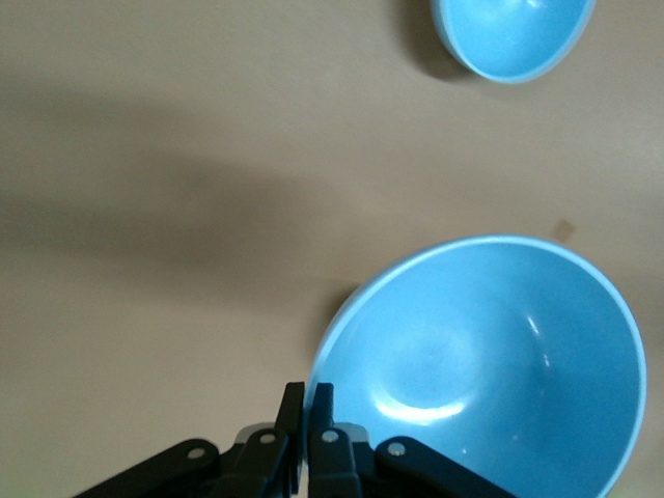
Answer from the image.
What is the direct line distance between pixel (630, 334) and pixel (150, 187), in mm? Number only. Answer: 344
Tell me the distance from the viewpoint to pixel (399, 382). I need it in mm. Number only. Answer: 182
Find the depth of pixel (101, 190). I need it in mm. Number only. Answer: 336
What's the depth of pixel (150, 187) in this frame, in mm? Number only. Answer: 345
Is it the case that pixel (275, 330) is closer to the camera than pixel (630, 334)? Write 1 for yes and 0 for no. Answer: 0
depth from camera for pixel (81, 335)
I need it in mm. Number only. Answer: 382
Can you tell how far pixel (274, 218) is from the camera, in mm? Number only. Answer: 385
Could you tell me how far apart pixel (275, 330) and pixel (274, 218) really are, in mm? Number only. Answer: 128
